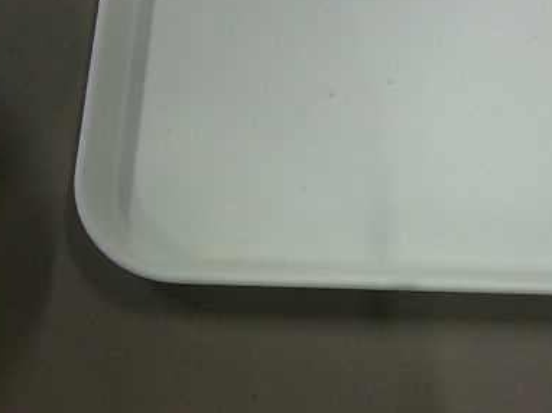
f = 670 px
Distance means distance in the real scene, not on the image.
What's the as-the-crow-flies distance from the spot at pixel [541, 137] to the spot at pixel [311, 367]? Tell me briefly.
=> 110 mm
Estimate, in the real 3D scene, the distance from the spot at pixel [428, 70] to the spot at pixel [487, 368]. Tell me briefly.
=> Straight line: 104 mm.
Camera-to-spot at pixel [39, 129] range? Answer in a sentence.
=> The camera is 232 mm from the spot at pixel [39, 129].
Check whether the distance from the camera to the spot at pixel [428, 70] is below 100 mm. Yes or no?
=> no
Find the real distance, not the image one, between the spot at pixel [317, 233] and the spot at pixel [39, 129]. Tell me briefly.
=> Just about 99 mm.
